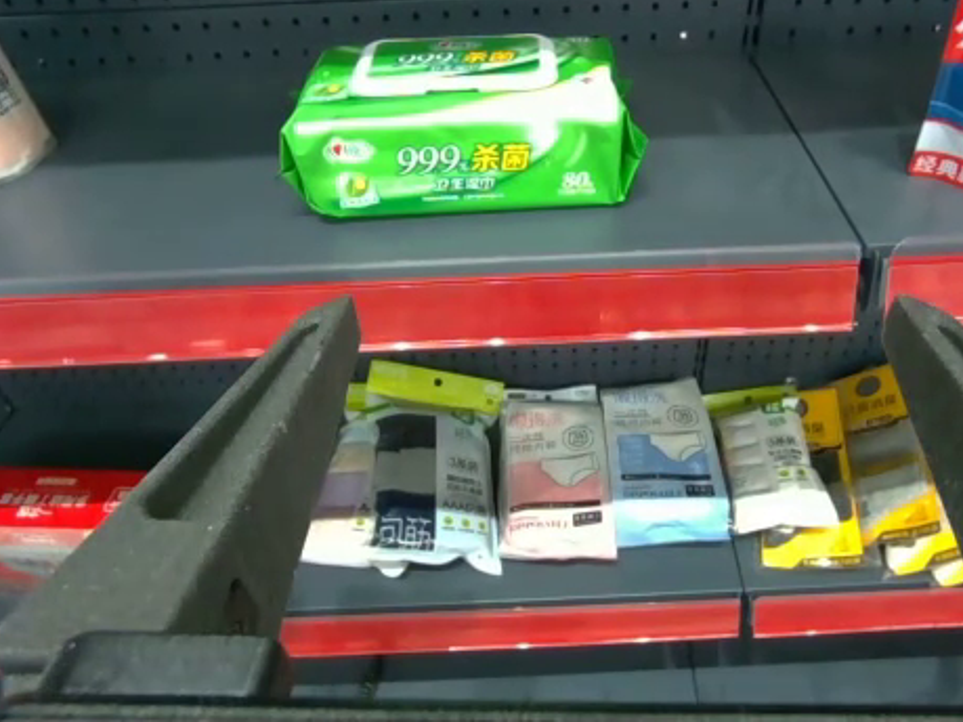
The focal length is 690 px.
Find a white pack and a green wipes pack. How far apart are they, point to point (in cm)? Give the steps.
White pack: pixel (554, 458), depth ≈ 74.5 cm
Green wipes pack: pixel (443, 124), depth ≈ 37.5 cm
Difference across the image ≈ 25.0 cm
Depth difference = 74.5 - 37.5 = 37.0 cm
Total distance = sqrt(difference across the image^2 + depth difference^2) = sqrt(25.0^2 + 37.0^2) = 44.7 cm
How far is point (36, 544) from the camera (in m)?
0.652
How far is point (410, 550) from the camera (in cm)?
67.4
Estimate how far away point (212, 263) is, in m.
0.381
